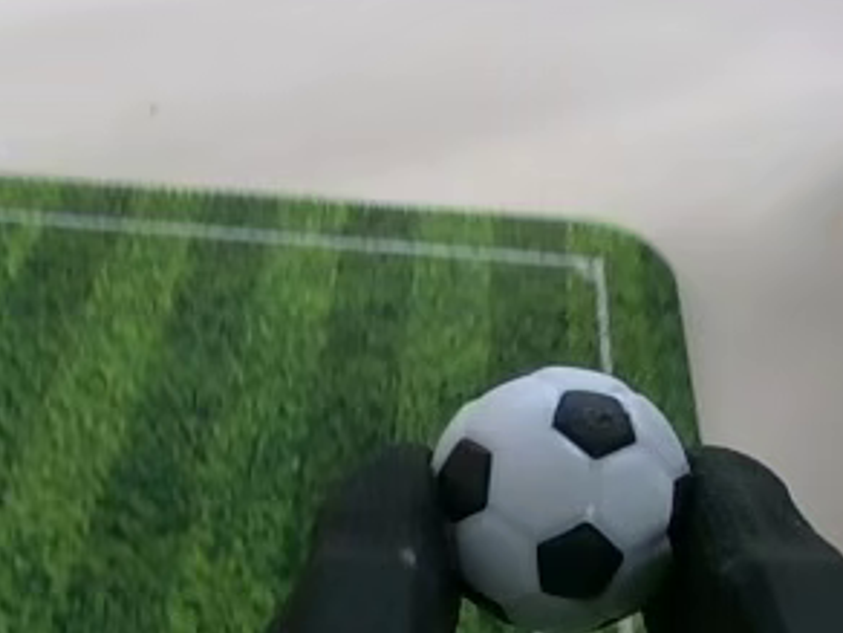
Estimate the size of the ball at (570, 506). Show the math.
Actual size ~ 2.2 cm
Edges: (533, 375), (603, 622)
Size in pixels = sqrt((603 - 533)**2 + (622 - 375)**2) = 257 px
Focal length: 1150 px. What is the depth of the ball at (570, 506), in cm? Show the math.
Depth = focal length * actual size / size in pixels = 1150 * 2.2 / 257 = 9.8 cm
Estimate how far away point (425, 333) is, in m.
0.18
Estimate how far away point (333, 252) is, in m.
0.20
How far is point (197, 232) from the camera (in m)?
0.20
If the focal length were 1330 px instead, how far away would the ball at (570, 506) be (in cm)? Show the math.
Depth = focal length * actual size / size in pixels = 1330 * 2.2 / 257 = 11.4 cm
